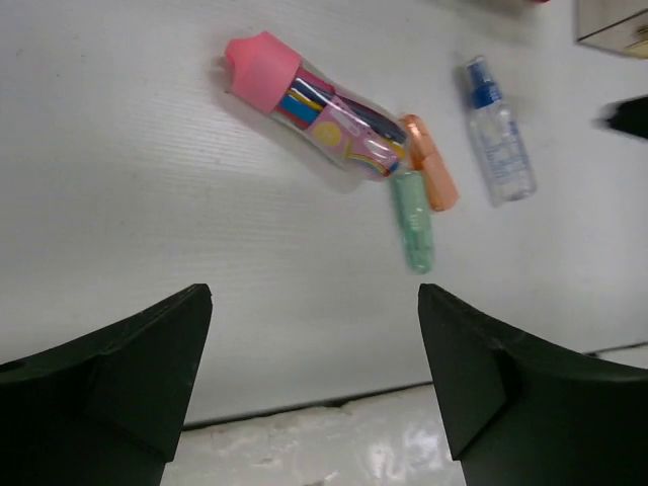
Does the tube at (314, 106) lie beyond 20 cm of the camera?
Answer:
yes
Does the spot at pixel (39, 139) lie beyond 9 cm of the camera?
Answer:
yes
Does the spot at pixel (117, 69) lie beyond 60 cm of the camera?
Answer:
no
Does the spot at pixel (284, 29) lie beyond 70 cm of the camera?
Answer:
no
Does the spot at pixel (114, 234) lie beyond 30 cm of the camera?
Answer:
no
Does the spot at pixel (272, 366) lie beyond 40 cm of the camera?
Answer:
no
